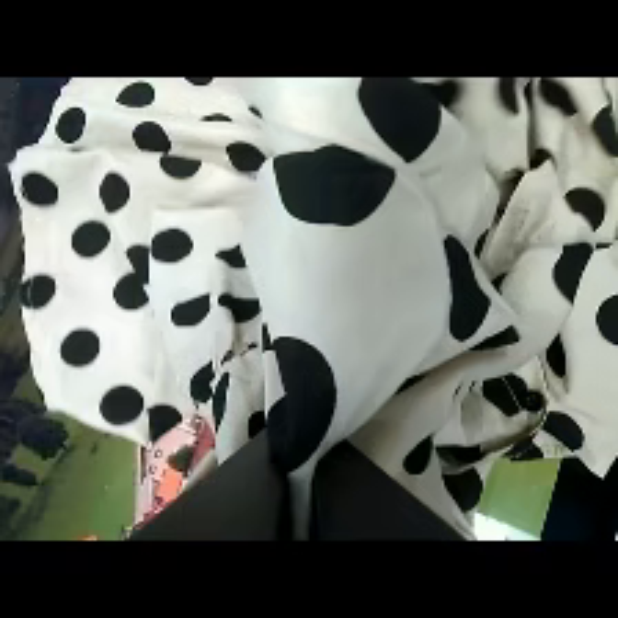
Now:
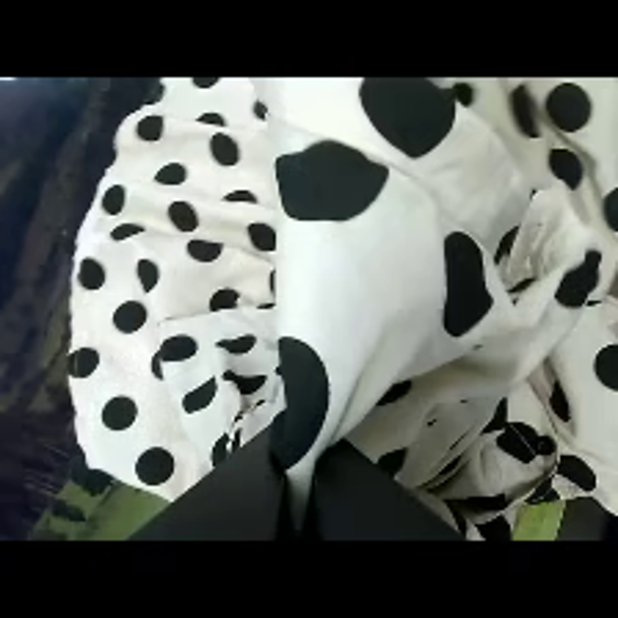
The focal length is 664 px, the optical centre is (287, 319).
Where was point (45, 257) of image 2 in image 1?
out of view
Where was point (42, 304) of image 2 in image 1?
out of view
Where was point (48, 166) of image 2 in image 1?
out of view
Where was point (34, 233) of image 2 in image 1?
out of view
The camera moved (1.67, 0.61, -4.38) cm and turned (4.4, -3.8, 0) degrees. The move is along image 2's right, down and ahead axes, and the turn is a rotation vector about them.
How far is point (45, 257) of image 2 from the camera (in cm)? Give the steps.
Same point in image 1: out of view, so can't triangulate
Estimated depth ≈ 53.9 cm
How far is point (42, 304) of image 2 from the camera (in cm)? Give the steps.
Same point in image 1: out of view, so can't triangulate
Estimated depth ≈ 52.8 cm
